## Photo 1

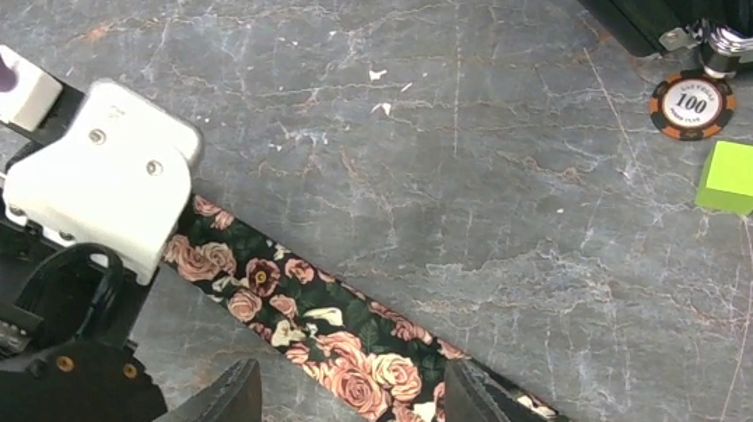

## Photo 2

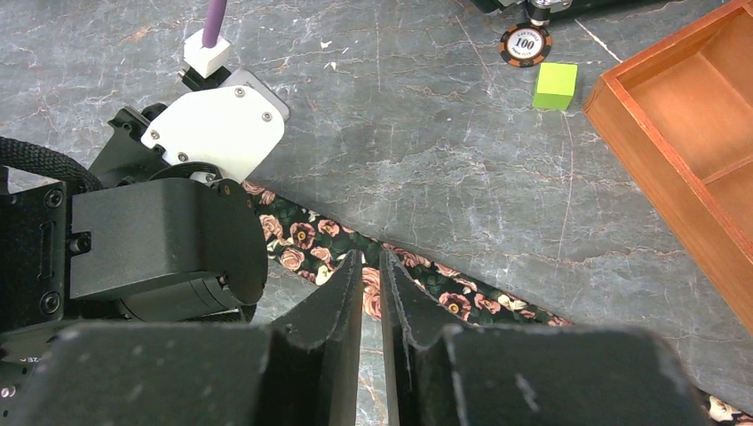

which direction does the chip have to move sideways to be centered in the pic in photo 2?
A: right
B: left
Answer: B
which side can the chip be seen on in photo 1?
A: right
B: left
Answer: A
